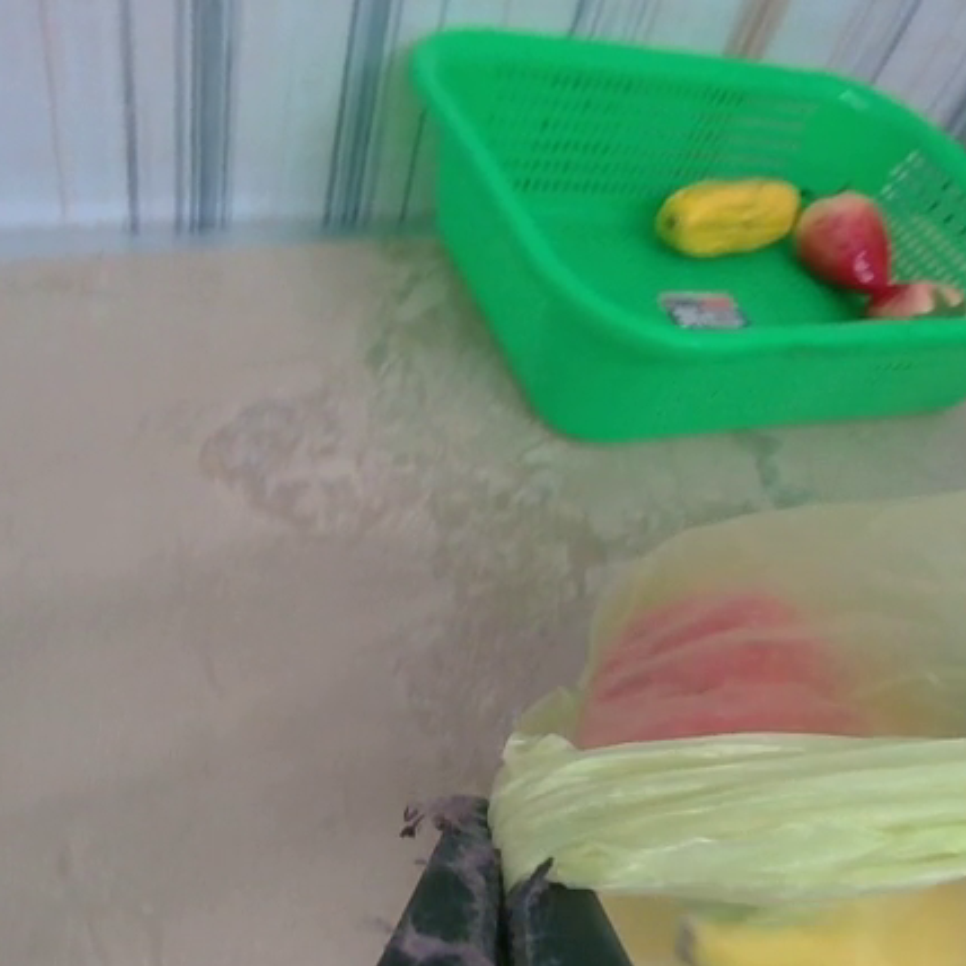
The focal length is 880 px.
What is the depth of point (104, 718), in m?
0.289
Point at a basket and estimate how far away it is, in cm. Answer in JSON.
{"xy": [567, 134], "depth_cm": 53.2}
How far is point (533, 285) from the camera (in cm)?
38.2
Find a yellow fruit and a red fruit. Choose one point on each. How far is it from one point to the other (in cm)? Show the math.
Yellow fruit: at (712, 215), depth ≈ 54.3 cm
Red fruit: at (842, 247), depth ≈ 57.1 cm
Difference across the image ≈ 9.4 cm
Depth difference = 57.1 − 54.3 = 2.8 cm
Distance = √(difference across the image² + depth difference²) = √(9.4² + 2.8²) = 9.8 cm
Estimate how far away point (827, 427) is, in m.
0.504
